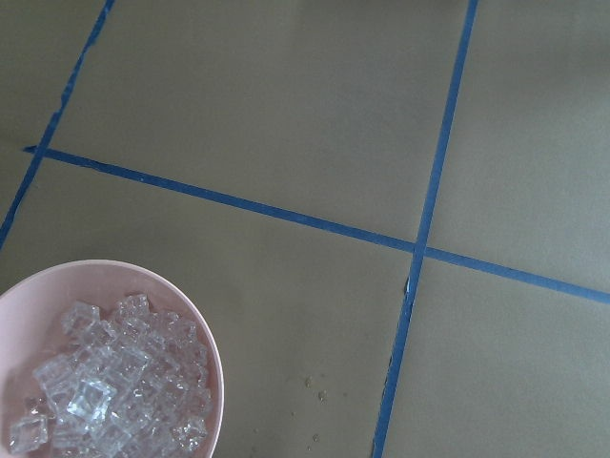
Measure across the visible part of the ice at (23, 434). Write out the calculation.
True size: about 2.9 cm
Endpoints: (9, 436), (47, 433)
Size in pixels = sqrt((47 - 9)^2 + (436 - 433)^2) = 38 px
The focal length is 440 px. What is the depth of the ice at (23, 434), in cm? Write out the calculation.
Distance = focal length * true size / size in pixels = 440 * 2.9 / 38 = 33.6 cm
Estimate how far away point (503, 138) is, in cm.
46.3
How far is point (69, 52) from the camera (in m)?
0.488
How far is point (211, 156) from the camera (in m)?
0.458
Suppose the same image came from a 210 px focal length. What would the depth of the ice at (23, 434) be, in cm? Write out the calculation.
Distance = focal length * true size / size in pixels = 210 * 2.9 / 38 = 16.0 cm
